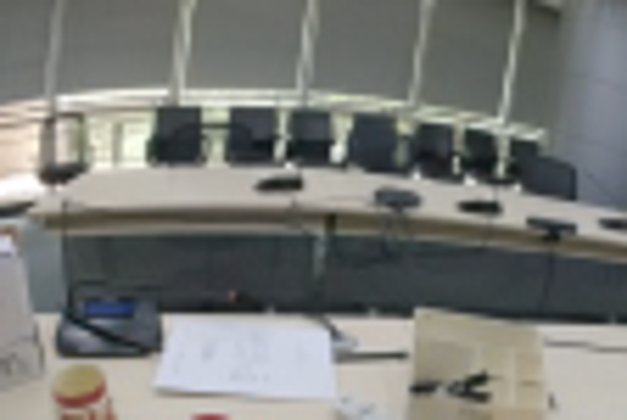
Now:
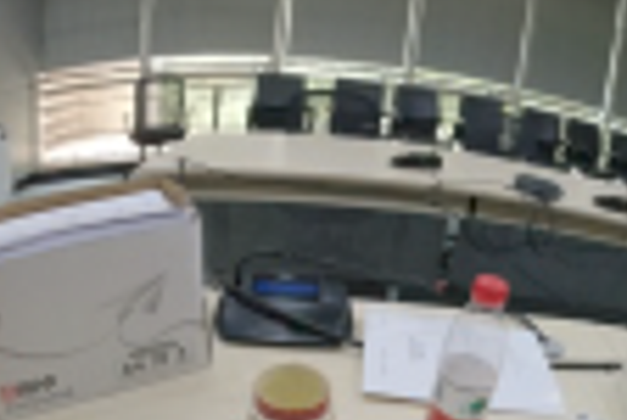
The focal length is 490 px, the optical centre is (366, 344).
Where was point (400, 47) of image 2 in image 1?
[294, 71]
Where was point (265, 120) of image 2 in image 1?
[164, 152]
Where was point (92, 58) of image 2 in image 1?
[4, 99]
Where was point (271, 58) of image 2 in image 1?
[170, 91]
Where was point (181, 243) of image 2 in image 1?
[11, 278]
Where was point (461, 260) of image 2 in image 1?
[332, 274]
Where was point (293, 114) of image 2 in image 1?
[190, 144]
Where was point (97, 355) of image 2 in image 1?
out of view
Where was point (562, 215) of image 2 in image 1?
[418, 222]
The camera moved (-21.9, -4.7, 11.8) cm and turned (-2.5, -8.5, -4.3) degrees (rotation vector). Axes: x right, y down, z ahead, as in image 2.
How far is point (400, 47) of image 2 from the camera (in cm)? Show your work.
In image 1: (294, 71)
Lens distortion: too large to triangulate
Estimated depth ≈ 447.1 cm
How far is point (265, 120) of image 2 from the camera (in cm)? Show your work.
In image 1: (164, 152)
Lens distortion: too large to triangulate
Estimated depth ≈ 417.8 cm
